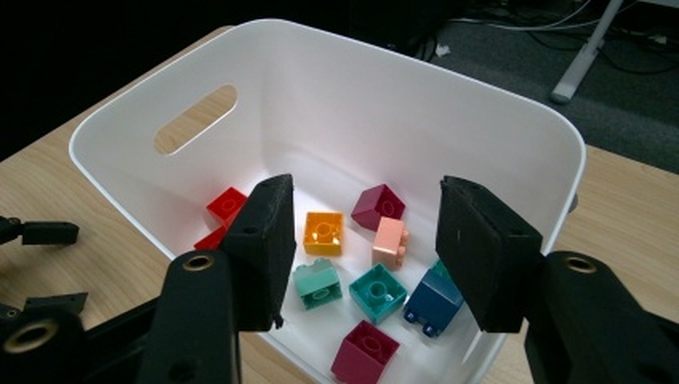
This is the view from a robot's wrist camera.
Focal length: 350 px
farther item, the dark blue brick at pixel (434, 303) vs the maroon brick at pixel (378, 205): the maroon brick
closer to camera (the pink brick at pixel (389, 242) vs the white bin): the white bin
the orange brick at pixel (324, 232) real width: 3 cm
more distant: the magenta brick at pixel (365, 352) or the red brick at pixel (226, 207): the red brick
